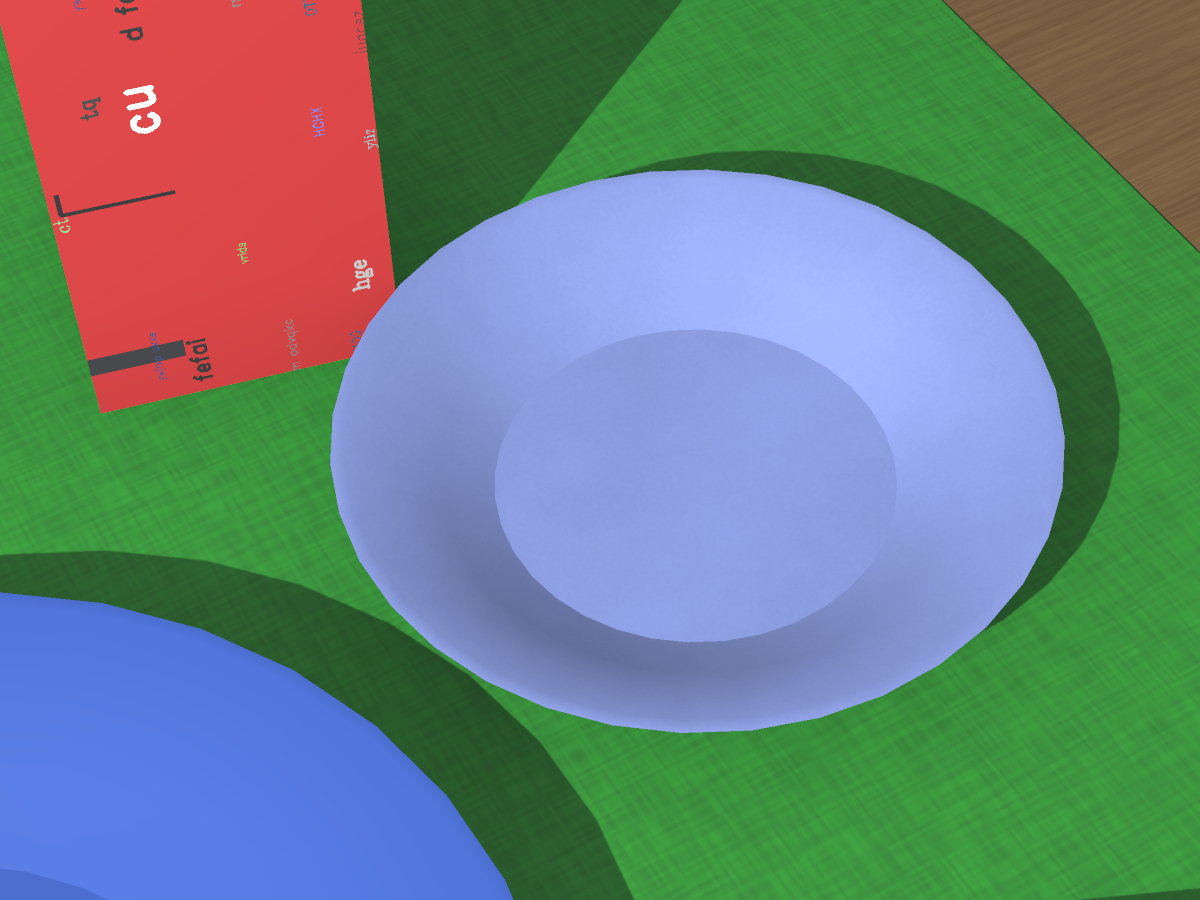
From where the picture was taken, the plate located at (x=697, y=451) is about 595 millimeters away.
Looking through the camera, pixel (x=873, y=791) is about 541 millimeters away.
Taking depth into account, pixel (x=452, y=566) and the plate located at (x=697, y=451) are 66 millimeters apart.
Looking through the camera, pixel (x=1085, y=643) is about 564 millimeters away.
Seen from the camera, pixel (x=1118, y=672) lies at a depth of 559 millimeters.
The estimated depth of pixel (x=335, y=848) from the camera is 518 millimeters.
